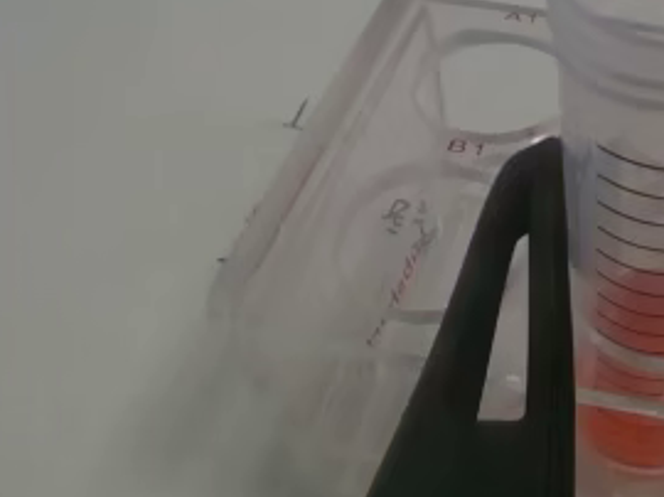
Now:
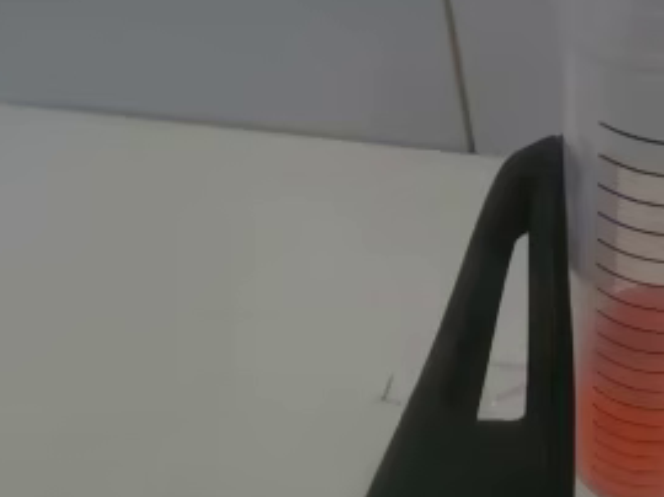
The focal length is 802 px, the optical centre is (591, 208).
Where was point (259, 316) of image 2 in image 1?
[139, 23]
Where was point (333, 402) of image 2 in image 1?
[233, 122]
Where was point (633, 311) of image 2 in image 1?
moved
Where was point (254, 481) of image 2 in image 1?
[114, 210]
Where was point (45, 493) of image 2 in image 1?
out of view
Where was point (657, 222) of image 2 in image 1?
moved
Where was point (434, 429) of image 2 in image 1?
on the gripper
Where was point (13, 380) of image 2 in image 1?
out of view
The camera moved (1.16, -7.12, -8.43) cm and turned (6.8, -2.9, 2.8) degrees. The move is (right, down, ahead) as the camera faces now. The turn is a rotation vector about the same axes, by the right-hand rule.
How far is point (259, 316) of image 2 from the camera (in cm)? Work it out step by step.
Match in image 1: (139, 23)
Lens distortion: small
Without the rotation = (139, 23) rotated by (-6.8, 2.9, -2.8) degrees = (193, 145)
Disparity in y = 145 - 316 = -171 px
Pixels from centre = 145 - 208 = -63 px
Depth = (focal length * move down - pixels from centre * move ahead) / disparity = (802 * (-7.12) - (-63) * (-8.43)) / (-171) = (-5710.24 - 531.09) / (-171) = -6241.33 / (-171) = 36.5 cm
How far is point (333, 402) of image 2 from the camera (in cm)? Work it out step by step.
Match in image 1: (233, 122)
Lens distortion: small
Without the rotation = (233, 122) rotated by (-6.8, 2.9, -2.8) degrees = (281, 234)
Disparity in y = 234 - 402 = -168 px
Pixels from centre = 234 - 208 = 26 px
Depth = (focal length * move down - pixels from centre * move ahead) / disparity = (802 * (-7.12) - 26 * (-8.43)) / (-168) = (-5710.24 - (-219.18)) / (-168) = -5491.06 / (-168) = 32.7 cm
